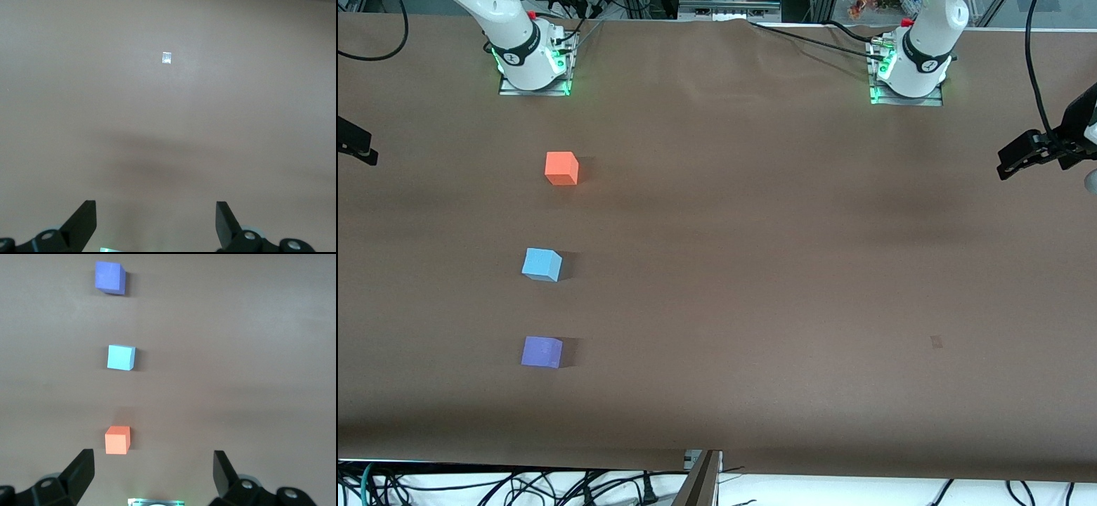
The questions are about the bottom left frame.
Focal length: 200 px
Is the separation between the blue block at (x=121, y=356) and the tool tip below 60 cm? Yep
